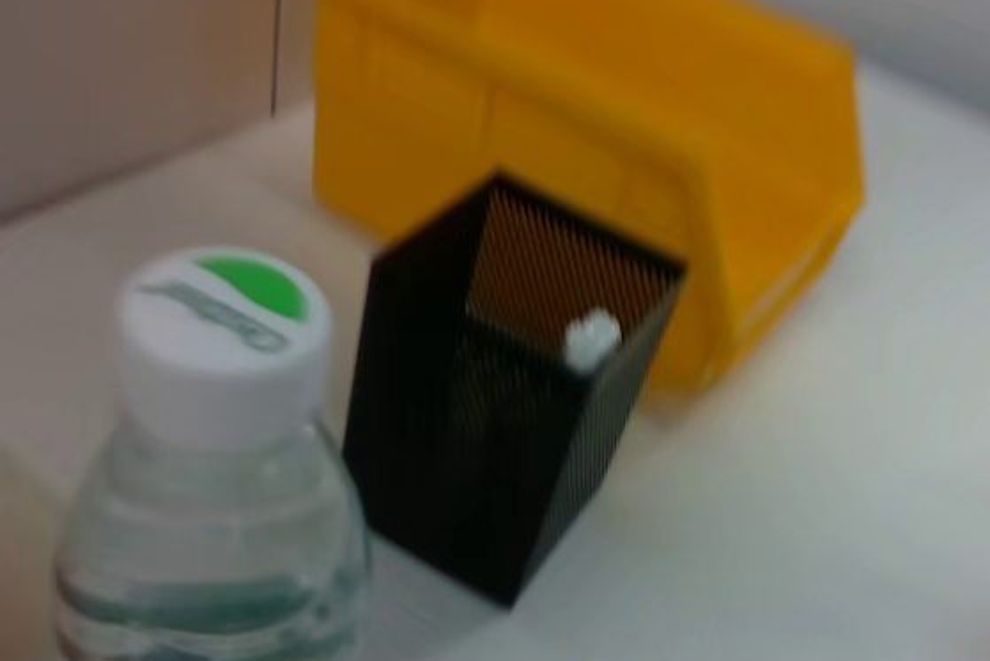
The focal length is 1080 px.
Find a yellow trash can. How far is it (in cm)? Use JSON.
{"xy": [670, 108], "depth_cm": 49.9}
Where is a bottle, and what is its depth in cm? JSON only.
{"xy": [215, 578], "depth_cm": 19.0}
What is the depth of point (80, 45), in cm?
42.3
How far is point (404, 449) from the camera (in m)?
0.328
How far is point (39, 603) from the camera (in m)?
0.316
